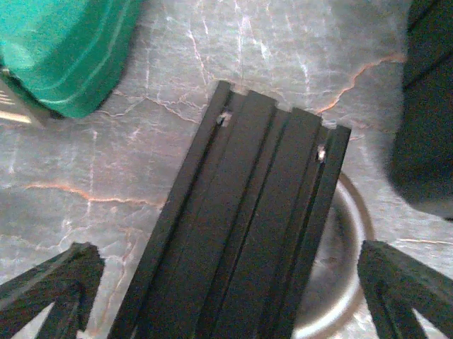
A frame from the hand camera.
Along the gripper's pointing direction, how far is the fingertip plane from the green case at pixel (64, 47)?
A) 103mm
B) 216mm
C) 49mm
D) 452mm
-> C
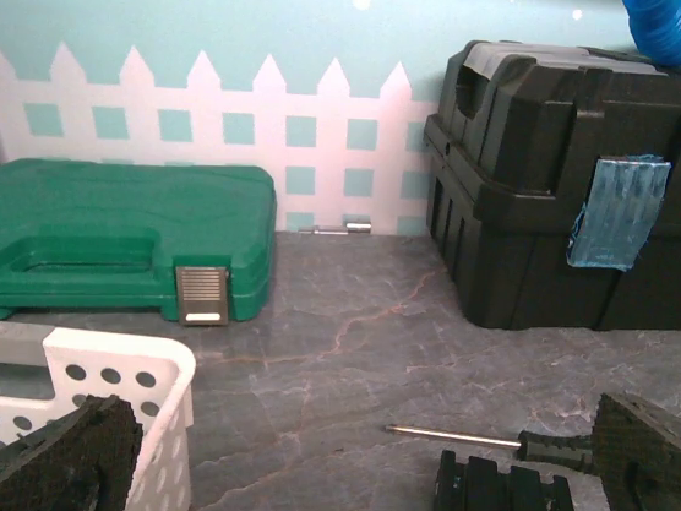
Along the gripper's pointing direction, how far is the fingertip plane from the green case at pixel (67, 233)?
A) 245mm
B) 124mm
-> A
